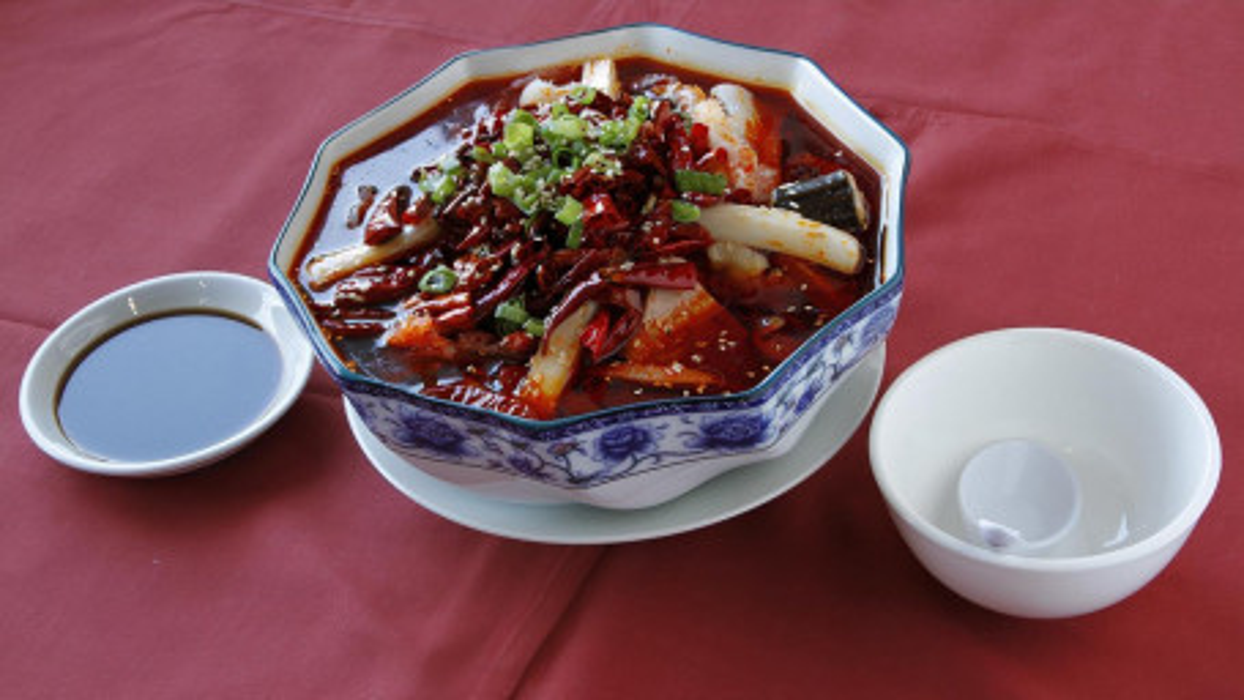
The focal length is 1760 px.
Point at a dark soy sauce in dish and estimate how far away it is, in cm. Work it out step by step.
Location: (168, 386)
Endpoints: (58, 416), (277, 354)
Size in the image = √((277 - 58)² + (416 - 354)²) = 228 px
Actual size ≈ 8.9 cm
Depth = focal length · actual size / size in the image = 1760 · 8.9 / 228 = 68.7 cm
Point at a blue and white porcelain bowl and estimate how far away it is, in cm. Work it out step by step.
Location: (635, 430)
Endpoints: (362, 414), (898, 206)
Size in the image = √((898 - 362)² + (414 - 206)²) = 575 px
Actual size ≈ 18.8 cm
Depth = focal length · actual size / size in the image = 1760 · 18.8 / 575 = 57.5 cm
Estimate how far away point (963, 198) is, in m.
0.746
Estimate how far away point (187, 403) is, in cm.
68.0
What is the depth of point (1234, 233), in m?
0.705
